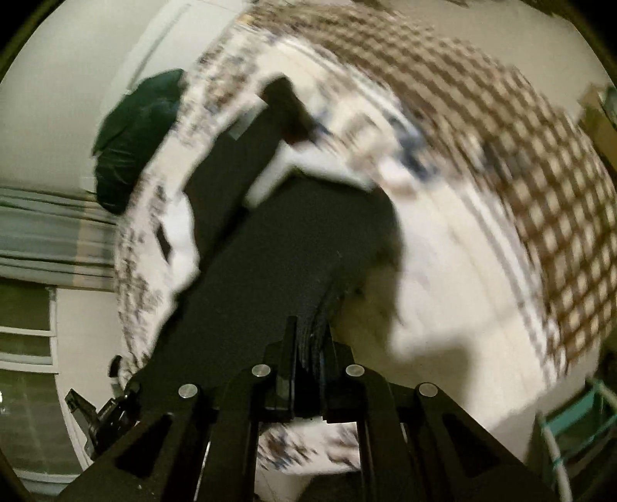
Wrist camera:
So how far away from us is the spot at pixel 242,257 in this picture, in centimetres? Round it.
29 centimetres
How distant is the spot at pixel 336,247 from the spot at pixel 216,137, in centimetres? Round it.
40 centimetres
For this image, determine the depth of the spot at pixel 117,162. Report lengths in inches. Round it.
32 inches
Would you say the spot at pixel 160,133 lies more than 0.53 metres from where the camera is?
yes
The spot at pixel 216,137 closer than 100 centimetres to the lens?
yes
